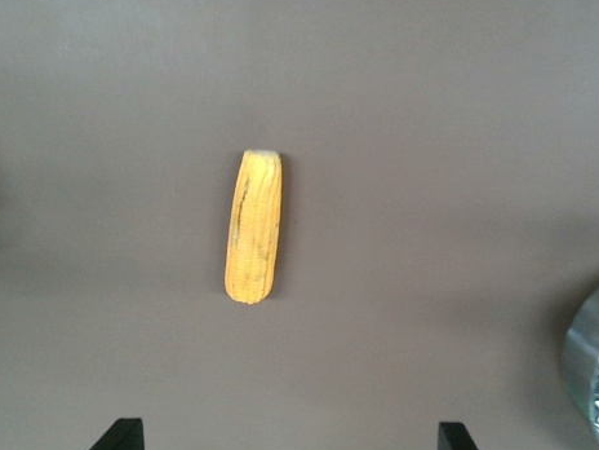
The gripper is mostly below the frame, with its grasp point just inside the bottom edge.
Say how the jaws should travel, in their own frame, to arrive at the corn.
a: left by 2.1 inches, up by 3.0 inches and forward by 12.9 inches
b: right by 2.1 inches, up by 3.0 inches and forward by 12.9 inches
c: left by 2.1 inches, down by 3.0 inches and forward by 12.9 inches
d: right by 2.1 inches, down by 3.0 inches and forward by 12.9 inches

a

